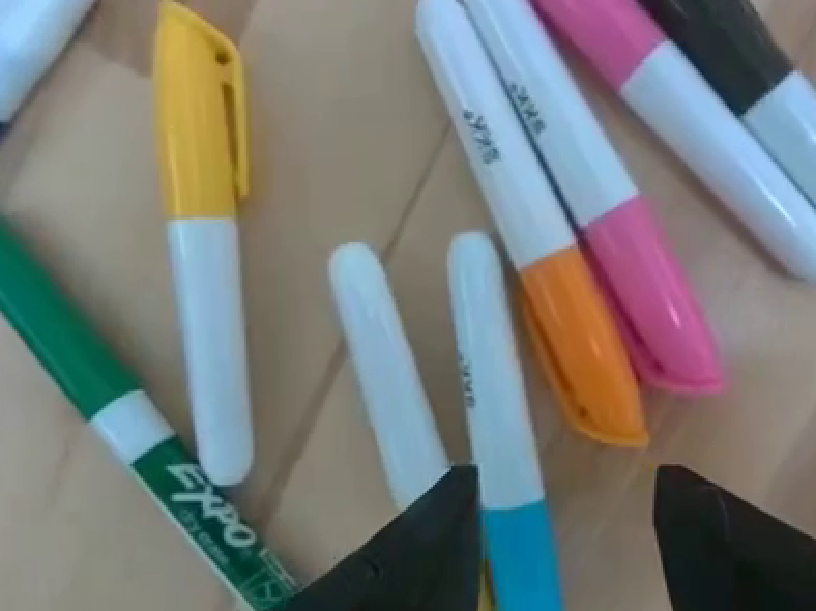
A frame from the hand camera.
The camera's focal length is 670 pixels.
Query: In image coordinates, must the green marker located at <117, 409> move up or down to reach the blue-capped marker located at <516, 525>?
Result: down
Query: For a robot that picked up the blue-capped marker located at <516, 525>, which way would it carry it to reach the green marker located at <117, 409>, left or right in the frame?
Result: left
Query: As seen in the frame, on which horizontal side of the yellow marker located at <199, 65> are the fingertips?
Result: right
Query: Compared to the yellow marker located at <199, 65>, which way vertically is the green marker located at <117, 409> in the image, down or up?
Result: down
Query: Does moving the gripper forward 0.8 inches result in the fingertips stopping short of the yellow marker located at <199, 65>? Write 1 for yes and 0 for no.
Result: 1
